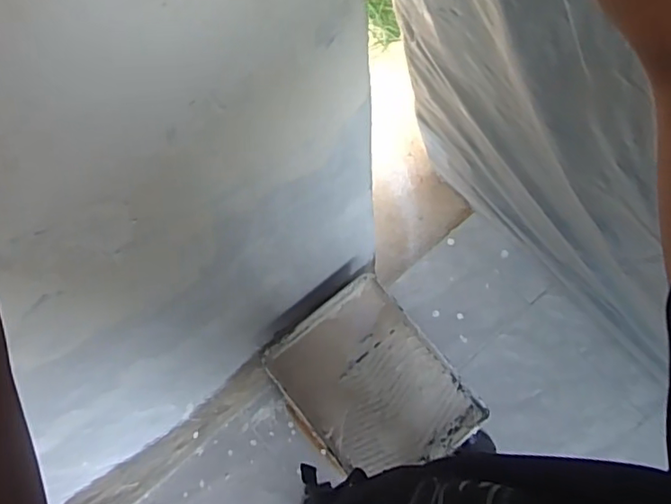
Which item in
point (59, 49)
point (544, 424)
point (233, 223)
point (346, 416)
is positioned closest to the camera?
point (59, 49)

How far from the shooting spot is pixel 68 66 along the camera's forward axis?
374 millimetres

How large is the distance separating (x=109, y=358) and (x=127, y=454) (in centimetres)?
46.7

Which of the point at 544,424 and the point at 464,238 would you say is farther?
the point at 464,238

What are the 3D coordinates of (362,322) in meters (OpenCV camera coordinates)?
(0.052, 0.139, 1.143)

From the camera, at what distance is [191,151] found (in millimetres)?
521

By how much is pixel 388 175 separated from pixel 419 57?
2.557ft

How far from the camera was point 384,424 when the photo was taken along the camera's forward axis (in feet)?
3.502

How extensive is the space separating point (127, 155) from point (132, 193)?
0.168 feet

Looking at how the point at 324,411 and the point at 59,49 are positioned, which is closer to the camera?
the point at 59,49

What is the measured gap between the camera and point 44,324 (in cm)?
57.0

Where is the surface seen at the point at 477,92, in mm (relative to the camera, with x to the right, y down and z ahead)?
(224, -252, 914)

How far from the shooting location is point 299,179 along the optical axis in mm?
711

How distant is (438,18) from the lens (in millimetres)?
800

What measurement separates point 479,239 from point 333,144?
3.301ft

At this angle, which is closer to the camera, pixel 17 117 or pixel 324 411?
pixel 17 117

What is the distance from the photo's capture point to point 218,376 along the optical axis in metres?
1.150

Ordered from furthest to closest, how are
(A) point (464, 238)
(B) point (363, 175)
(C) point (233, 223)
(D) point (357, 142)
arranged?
(A) point (464, 238) > (B) point (363, 175) > (D) point (357, 142) > (C) point (233, 223)

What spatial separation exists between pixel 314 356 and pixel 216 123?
0.693 metres

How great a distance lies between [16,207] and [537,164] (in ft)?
2.551

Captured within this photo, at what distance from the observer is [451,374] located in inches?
42.76

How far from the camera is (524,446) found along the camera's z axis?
1.443 m

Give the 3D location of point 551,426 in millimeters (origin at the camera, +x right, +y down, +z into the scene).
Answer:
(548, 441, 1467)
